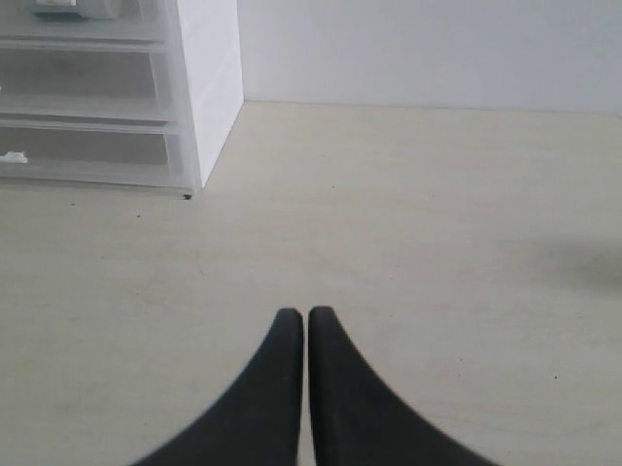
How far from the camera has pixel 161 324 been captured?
342 mm

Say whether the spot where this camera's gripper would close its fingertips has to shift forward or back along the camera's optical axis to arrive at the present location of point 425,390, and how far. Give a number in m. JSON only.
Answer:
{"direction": "forward", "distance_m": 0.180}

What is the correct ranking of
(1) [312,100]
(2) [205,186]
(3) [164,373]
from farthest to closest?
(1) [312,100]
(2) [205,186]
(3) [164,373]

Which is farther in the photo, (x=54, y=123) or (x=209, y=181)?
(x=209, y=181)

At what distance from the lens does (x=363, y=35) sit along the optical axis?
611 millimetres

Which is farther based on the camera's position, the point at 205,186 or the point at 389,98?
the point at 389,98

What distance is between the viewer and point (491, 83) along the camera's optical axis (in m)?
0.63

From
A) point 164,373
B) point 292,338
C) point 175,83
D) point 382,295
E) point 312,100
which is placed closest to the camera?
point 292,338

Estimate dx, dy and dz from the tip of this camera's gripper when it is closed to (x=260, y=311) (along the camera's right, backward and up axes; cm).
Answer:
(-3.5, -23.3, -4.0)

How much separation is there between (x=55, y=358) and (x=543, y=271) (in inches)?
14.47

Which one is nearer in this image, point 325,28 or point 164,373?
point 164,373

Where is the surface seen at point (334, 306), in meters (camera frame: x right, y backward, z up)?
(0.019, -0.357, -0.070)

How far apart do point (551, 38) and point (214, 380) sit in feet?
1.84

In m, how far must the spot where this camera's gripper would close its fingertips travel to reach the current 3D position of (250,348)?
0.22

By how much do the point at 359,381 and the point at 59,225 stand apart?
423mm

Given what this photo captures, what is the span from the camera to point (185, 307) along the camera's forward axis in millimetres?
355

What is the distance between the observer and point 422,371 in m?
0.31

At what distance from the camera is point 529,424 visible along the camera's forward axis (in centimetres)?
28.3

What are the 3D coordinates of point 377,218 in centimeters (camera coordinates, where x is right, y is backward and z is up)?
(6.4, -44.8, -0.5)

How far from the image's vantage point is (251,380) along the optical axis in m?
0.08

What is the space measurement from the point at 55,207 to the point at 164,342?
0.21 metres

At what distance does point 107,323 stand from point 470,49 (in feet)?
1.71

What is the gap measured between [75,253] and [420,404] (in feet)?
0.97

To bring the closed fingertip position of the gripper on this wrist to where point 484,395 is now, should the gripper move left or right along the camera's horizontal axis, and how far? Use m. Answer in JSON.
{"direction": "right", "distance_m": 0.108}

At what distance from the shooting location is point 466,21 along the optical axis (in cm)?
59.1

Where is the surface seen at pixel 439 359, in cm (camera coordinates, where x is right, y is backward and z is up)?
(8.6, -31.9, -9.7)

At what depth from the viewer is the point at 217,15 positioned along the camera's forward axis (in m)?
0.51
